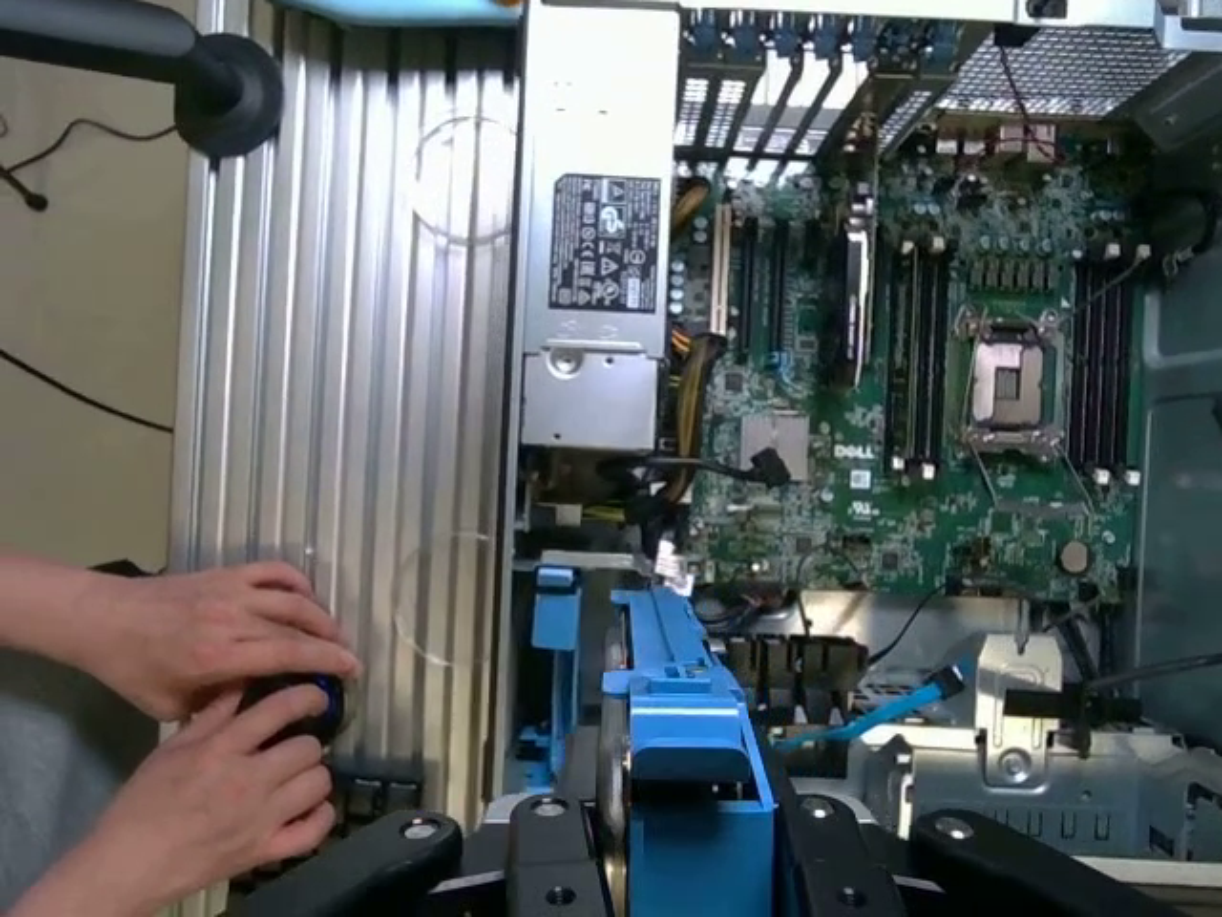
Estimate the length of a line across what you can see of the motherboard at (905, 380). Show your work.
Real size ~ 29.9 cm
Edge pixels: (898, 593), (913, 148)
Size in the image = sqrt((913 - 898)**2 + (593 - 148)**2) = 445 px
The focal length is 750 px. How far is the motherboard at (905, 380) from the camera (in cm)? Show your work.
Depth = focal length * real size / size in the image = 750 * 29.9 / 445 = 50.4 cm
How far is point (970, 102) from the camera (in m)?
0.455
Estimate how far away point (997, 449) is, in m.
0.494
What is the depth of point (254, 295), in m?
0.525
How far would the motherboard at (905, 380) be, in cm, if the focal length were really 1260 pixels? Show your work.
Depth = focal length * real size / size in the image = 1260 * 29.9 / 445 = 84.7 cm
